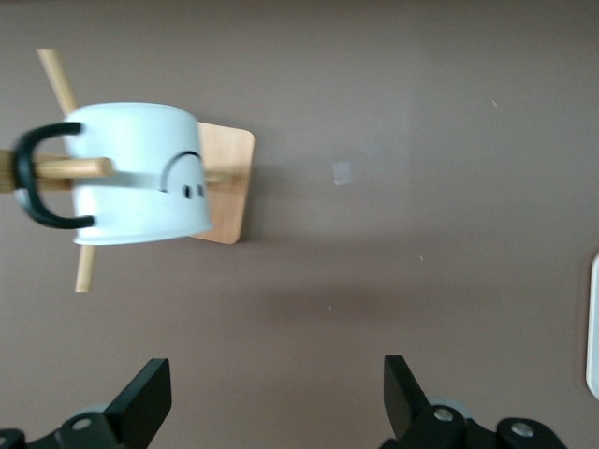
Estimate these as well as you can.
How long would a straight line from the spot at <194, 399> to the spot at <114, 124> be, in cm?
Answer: 47.2
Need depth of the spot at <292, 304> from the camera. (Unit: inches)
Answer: 20.7
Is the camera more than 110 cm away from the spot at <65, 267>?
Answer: no
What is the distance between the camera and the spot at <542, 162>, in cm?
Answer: 47.3
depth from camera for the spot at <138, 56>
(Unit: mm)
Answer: 505
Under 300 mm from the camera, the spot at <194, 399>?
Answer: no
